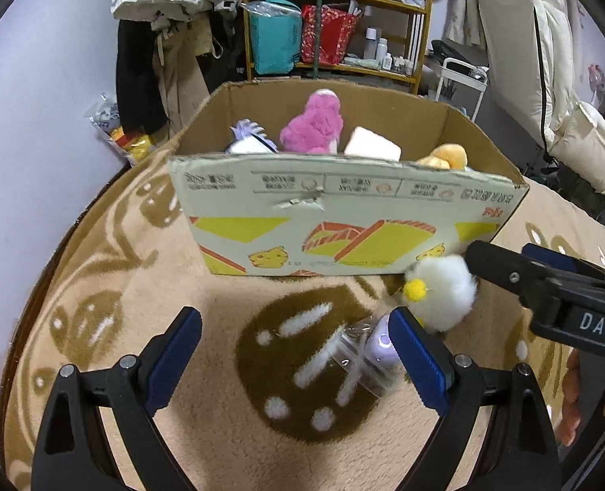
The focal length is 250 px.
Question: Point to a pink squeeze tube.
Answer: I can't tell, because I don't see any pink squeeze tube.

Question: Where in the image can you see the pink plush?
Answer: (313, 125)

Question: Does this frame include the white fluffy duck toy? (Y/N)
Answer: Y

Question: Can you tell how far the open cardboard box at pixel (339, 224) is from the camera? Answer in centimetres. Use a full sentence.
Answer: The range from the camera to the open cardboard box at pixel (339, 224) is 14.7 cm.

